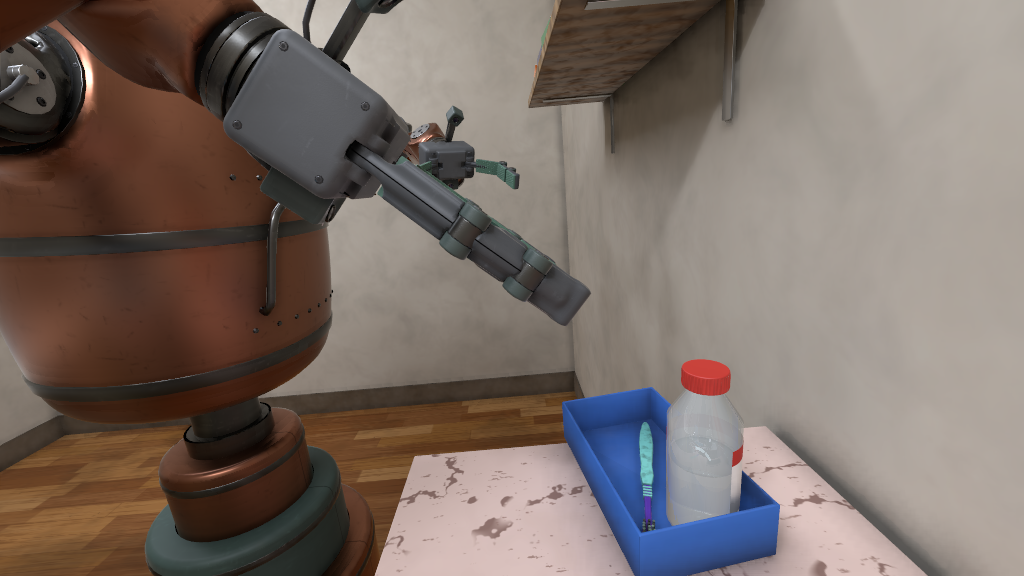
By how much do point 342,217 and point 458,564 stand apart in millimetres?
1876

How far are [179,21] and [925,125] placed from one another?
43.7cm

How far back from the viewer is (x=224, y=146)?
1.595ft

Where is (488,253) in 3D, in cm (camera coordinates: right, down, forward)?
(-1.2, -1.7, 20.8)

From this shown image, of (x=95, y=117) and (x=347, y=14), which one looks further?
(x=95, y=117)

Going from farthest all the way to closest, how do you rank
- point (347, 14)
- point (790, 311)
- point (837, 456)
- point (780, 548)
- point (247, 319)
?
point (247, 319)
point (790, 311)
point (837, 456)
point (780, 548)
point (347, 14)

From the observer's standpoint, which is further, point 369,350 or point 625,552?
point 369,350

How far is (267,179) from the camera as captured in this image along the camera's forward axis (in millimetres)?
228

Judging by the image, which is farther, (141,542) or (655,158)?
(141,542)

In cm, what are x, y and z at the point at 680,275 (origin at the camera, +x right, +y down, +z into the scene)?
(28.4, -2.1, 69.4)

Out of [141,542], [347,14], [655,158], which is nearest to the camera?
[347,14]

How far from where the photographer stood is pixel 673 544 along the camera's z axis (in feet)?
0.958

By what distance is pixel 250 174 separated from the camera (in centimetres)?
51.3

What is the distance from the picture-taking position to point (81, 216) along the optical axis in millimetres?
426

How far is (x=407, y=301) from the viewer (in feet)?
6.740

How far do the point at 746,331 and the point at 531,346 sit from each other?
1.644 metres

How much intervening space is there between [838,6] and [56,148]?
2.327ft

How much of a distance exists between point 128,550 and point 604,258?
1.862 meters

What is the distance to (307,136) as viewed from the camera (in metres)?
0.197

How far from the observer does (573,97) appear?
99.7 centimetres

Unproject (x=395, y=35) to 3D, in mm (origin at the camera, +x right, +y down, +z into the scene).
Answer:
(-500, -1084, 1768)

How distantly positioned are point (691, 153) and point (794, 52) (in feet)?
0.752

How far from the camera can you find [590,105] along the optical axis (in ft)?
4.129
